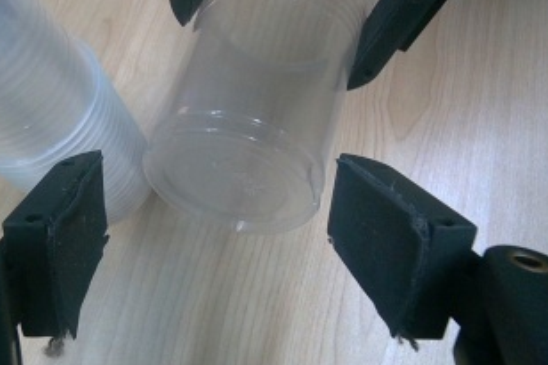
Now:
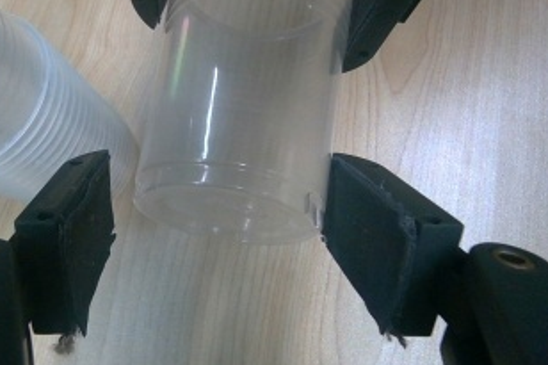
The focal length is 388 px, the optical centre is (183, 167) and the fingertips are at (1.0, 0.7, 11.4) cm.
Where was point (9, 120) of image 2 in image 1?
[57, 127]
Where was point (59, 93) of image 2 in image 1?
[103, 108]
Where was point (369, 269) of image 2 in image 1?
[379, 271]
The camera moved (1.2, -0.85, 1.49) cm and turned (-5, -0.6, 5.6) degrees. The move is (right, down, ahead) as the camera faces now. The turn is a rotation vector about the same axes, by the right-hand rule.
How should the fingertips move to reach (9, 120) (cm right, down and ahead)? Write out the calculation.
Match in image 1: (57, 127)
Lens distortion: small
Without the rotation = (57, 127) rotated by (5, 0.6, -5.6) degrees = (55, 105)
Disparity in x = 55 − 9 = 46 px
Pixels from centre = 55 − 183 = -128 px
Depth = (focal length × move right − pixels from centre × move ahead) ÷ disparity = (388 × 1.2 − (-128) × 1.49) ÷ 46 = (465.6 − (-190.72)) ÷ 46 = 656.32 ÷ 46 = 14.3 cm
Right of the camera = (x − centre x) × depth ÷ focal length = (9 − 183) × 14.3 ÷ 388 = -6.4 cm
Down from the camera = (y − centre y) × depth ÷ focal length = (120 − 167) × 14.3 ÷ 388 = -1.7 cm
Offset = (right, down, depth) − fingertips = (-6.4, -1.7, 14.3) − (1.0, 0.7, 11.4) = (-7.4, -2.4, 2.9) cm
Between the fingers? no
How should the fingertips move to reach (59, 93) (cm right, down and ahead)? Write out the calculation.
Match in image 1: (103, 108)
Lens distortion: small
Without the rotation = (103, 108) rotated by (5, 0.6, -5.6) degrees = (99, 81)
Disparity in x = 99 − 59 = 40 px
Pixels from centre = 99 − 183 = -84 px
Depth = (focal length × move right − pixels from centre × move ahead) ÷ disparity = (388 × 1.2 − (-84) × 1.49) ÷ 40 = (465.6 − (-125.16)) ÷ 40 = 590.76 ÷ 40 = 14.8 cm
Right of the camera = (x − centre x) × depth ÷ focal length = (59 − 183) × 14.8 ÷ 388 = -4.7 cm
Down from the camera = (y − centre y) × depth ÷ focal length = (93 − 167) × 14.8 ÷ 388 = -2.8 cm
Offset = (right, down, depth) − fingertips = (-4.7, -2.8, 14.8) − (1.0, 0.7, 11.4) = (-5.7, -3.5, 3.4) cm
Between the fingers? no
